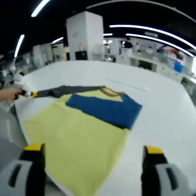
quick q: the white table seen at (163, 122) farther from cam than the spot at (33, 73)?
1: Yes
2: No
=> 2: No
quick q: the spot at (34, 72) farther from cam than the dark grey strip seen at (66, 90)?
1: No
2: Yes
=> 2: Yes
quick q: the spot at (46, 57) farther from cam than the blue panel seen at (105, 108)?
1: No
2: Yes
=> 2: Yes
